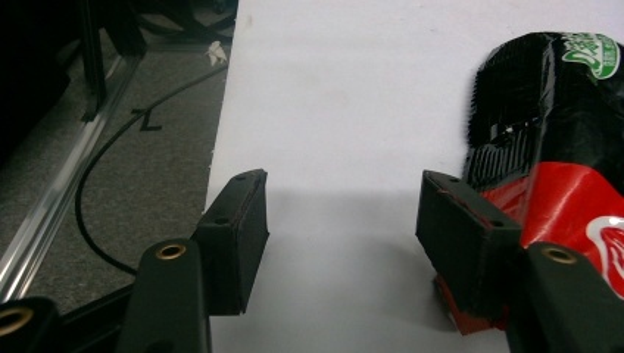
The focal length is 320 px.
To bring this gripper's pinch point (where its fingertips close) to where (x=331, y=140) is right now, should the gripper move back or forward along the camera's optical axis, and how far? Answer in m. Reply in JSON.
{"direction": "forward", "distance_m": 0.031}

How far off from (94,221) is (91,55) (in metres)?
0.624

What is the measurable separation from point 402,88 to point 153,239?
85.1 centimetres

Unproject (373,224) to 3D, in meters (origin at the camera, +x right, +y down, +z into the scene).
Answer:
(0.023, 0.018, 0.122)

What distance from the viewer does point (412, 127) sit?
0.148 metres

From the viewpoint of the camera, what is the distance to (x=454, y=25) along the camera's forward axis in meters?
0.193

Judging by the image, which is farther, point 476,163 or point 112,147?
point 112,147

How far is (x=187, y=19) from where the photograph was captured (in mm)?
1262

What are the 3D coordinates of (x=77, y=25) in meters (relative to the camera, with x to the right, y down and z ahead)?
(-0.819, -0.527, 1.104)

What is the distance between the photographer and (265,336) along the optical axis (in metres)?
0.101

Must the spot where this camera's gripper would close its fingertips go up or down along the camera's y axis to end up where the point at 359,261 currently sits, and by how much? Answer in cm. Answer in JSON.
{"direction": "down", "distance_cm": 2.3}

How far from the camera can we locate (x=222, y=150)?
0.461ft

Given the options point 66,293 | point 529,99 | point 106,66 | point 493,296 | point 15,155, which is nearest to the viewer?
point 493,296

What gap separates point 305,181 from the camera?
0.132m

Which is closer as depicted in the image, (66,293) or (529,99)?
(529,99)

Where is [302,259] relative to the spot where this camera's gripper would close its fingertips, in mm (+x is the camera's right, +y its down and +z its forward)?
(-13, 22, 1)

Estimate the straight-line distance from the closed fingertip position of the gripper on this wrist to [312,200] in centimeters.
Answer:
1.7

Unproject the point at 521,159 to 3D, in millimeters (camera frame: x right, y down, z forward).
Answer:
(70, -6, 106)

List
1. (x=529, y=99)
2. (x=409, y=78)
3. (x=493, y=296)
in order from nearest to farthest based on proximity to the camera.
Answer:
(x=493, y=296) < (x=529, y=99) < (x=409, y=78)

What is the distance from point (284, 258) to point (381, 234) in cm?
3.7

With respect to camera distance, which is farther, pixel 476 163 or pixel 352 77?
pixel 352 77

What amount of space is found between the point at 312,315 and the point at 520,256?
0.065m

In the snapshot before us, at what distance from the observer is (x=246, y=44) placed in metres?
0.183

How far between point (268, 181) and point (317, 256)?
1.47 inches

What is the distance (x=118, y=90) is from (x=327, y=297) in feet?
4.350

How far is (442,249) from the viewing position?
0.273 ft

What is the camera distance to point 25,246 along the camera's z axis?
842 mm
